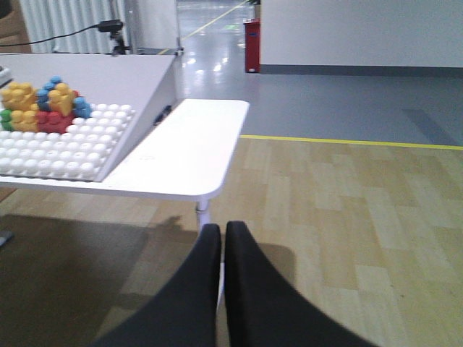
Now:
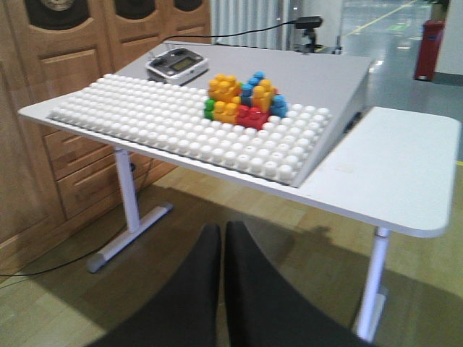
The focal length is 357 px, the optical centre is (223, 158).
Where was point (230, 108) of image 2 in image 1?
[28, 115]
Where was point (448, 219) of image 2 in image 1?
[225, 182]
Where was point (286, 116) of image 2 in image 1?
[90, 116]
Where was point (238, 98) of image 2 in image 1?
[36, 105]
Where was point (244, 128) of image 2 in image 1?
[47, 134]
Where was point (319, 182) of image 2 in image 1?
[123, 173]
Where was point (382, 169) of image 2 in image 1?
[180, 152]
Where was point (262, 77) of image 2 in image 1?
[59, 81]
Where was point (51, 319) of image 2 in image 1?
out of view
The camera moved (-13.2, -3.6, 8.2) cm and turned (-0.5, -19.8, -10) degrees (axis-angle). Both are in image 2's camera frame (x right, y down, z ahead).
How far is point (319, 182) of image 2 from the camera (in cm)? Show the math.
Same point in image 1: (123, 173)
Lens distortion: small
Corrected for the turn = (123, 173) rotated by (0.5, 19.8, 10) degrees = (248, 163)
Disparity in x = 248 − 319 = -71 px
Pixels from centre = 248 − 223 = 25 px
Depth = (focal length × move right − pixels from centre × move ahead) / disparity = (357 × (-13.2) − 25 × 8.2) / (-71) = (-4712.4 − 205) / (-71) = -4917.4 / (-71) = 69.3 cm
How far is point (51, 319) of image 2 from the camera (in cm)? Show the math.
Same point in image 1: out of view, so can't triangulate
Estimated depth ≈ 121.8 cm
